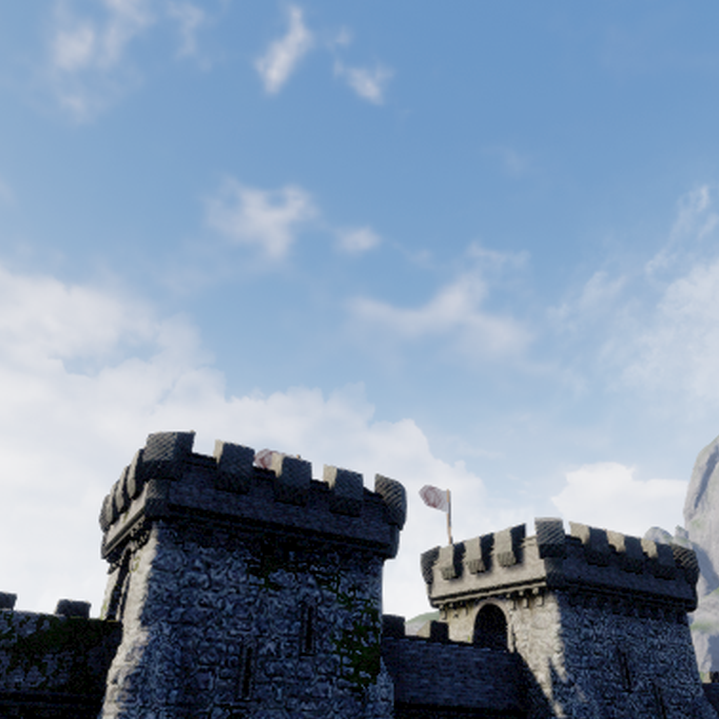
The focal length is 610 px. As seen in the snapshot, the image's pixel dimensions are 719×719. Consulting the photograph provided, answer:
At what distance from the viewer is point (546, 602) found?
3083 cm

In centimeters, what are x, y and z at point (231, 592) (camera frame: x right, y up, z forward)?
(-488, -888, 2250)

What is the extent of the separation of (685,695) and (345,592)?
2028 centimetres

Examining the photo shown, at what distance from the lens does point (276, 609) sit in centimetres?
2310

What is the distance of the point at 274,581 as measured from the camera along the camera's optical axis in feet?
77.3

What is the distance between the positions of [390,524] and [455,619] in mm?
13435

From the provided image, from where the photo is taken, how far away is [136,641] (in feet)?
66.1

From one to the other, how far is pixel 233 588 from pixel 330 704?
5.67 m

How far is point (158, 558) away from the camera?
21765 millimetres

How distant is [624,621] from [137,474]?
83.9 feet

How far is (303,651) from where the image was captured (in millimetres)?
22829

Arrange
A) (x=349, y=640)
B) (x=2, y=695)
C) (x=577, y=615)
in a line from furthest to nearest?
1. (x=577, y=615)
2. (x=349, y=640)
3. (x=2, y=695)

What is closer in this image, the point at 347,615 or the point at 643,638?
the point at 347,615

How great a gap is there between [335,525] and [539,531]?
1192 centimetres

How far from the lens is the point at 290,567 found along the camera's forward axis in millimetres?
24083

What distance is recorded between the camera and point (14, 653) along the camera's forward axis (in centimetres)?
2043

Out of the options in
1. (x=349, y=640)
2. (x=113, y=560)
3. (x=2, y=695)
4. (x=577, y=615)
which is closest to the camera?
(x=2, y=695)

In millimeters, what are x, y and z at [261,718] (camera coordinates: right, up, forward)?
(-3521, -12830, 21200)

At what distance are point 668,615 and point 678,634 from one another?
1096mm

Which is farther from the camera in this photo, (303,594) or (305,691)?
(303,594)

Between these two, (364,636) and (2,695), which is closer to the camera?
(2,695)

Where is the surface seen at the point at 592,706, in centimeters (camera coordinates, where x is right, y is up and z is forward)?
(1054, -1599, 2802)

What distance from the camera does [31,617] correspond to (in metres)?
21.1
